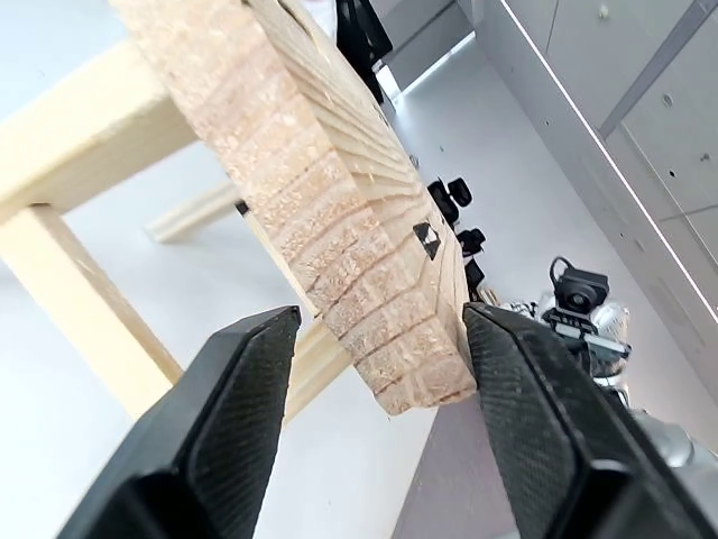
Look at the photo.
### Which is the closer of the two, the spot at pixel (361,319) or the spot at pixel (148,239)?
1) the spot at pixel (361,319)
2) the spot at pixel (148,239)
1

### Farther one, the spot at pixel (371,508) or the spot at pixel (267,440)?
1) the spot at pixel (371,508)
2) the spot at pixel (267,440)
1

### Tell me: the spot at pixel (255,70) or the spot at pixel (35,145), which is nearer the camera?
1) the spot at pixel (255,70)
2) the spot at pixel (35,145)
1

